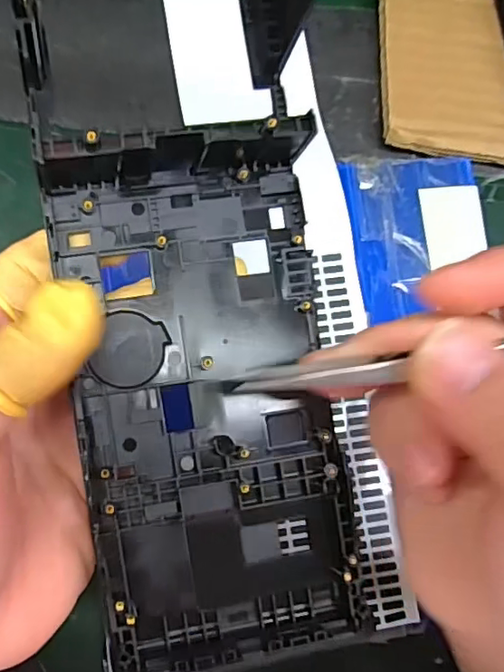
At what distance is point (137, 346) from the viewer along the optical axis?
0.528 feet

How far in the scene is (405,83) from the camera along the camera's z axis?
0.29 m

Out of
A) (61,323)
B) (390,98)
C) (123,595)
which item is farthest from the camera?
(390,98)

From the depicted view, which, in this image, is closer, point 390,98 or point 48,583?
point 48,583

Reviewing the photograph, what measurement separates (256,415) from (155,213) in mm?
66

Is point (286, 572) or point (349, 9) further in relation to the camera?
point (349, 9)

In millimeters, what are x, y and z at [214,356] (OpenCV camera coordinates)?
(-12, 7, 166)

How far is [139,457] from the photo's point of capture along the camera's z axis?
15.7cm

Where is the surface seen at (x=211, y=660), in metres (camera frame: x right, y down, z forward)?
(-0.011, 0.088, 0.145)

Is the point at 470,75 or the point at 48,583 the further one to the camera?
the point at 470,75

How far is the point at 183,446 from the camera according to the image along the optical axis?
6.35 inches

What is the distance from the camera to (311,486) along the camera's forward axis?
0.546 ft

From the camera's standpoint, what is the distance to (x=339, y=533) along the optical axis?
0.541 ft

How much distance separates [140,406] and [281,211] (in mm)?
72

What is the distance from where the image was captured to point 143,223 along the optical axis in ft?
0.54

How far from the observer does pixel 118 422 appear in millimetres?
156

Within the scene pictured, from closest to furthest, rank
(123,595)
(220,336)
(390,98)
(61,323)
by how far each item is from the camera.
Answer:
(61,323)
(123,595)
(220,336)
(390,98)

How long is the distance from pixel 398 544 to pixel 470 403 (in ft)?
0.22

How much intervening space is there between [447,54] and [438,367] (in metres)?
0.23

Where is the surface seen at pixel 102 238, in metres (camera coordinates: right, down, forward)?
(-0.044, -0.027, 0.161)

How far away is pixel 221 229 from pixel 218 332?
0.100ft

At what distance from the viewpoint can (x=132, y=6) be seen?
0.897 feet
